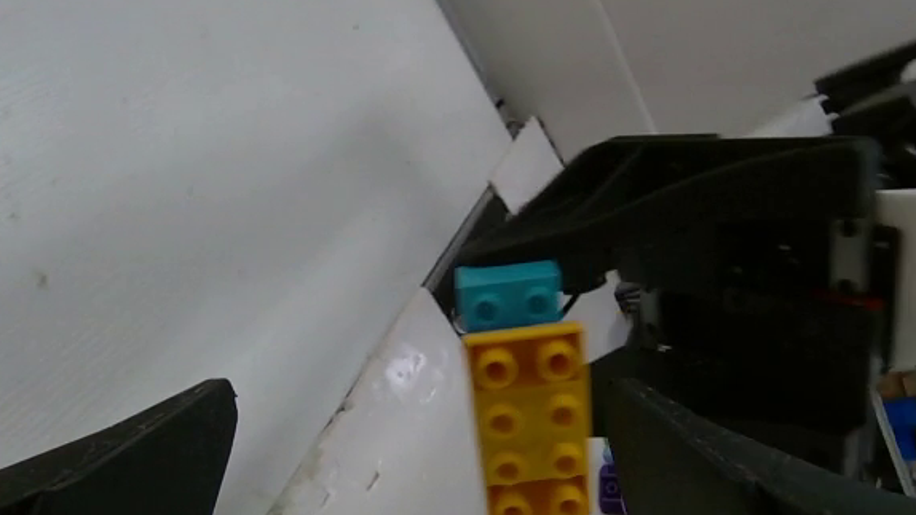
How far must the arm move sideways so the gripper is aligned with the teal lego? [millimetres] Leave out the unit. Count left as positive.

-31

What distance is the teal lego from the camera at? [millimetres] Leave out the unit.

196

